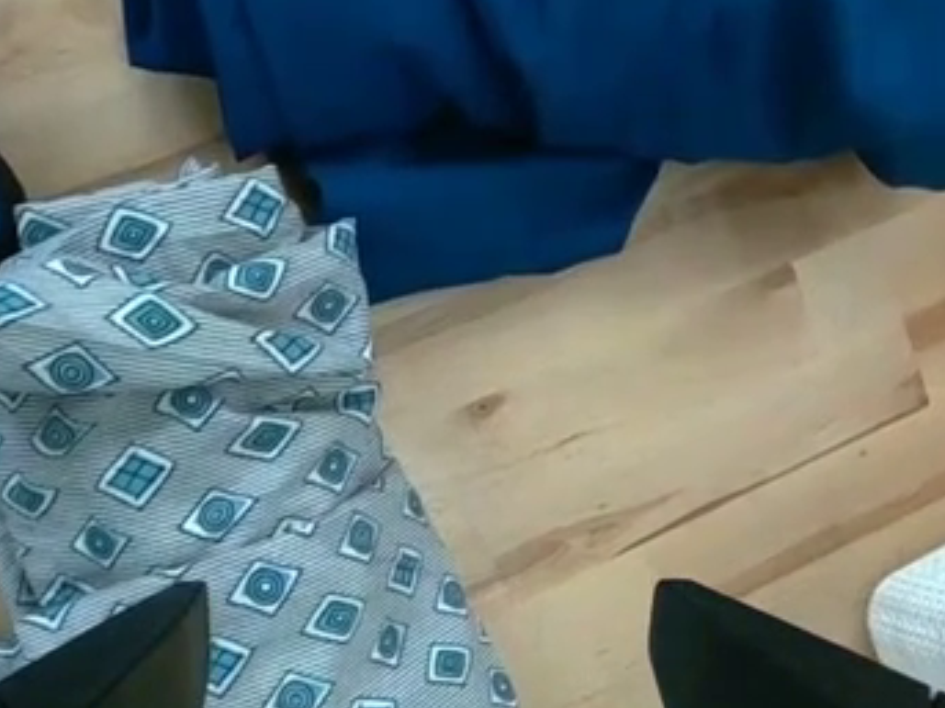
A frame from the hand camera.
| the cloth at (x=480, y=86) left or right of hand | Right. |
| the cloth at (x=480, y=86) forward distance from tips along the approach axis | 23 cm. |
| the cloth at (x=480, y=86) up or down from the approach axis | Up. |
